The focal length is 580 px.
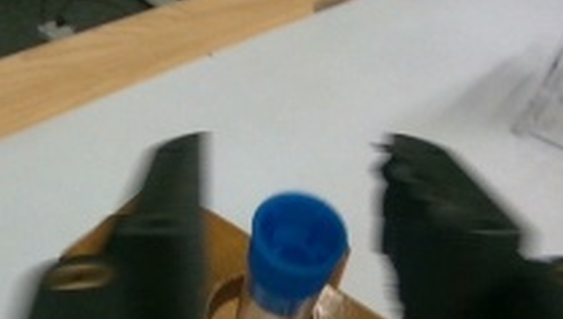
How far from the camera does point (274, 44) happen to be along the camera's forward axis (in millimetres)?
382

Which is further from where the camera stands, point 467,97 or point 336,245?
point 467,97

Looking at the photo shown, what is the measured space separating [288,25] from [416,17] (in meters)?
0.100

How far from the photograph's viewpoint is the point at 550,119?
0.326 metres

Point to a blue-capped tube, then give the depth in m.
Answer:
[282,290], 0.099 m

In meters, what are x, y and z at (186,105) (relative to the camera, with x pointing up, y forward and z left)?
(0.030, 0.320, 0.053)

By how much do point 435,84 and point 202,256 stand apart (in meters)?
0.313

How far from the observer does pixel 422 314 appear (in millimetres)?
86

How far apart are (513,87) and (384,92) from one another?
8.7 cm

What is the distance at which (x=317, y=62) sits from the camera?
0.369m

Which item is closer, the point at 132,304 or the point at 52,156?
the point at 132,304

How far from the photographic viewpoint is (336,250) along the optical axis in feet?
0.323

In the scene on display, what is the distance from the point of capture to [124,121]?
303 mm

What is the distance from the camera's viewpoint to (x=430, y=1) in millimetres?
456

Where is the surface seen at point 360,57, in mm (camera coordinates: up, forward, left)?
(66, 381, -50)

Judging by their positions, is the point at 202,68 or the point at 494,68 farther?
the point at 494,68

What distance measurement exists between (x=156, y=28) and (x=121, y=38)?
0.028 meters

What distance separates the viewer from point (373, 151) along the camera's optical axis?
0.311 m
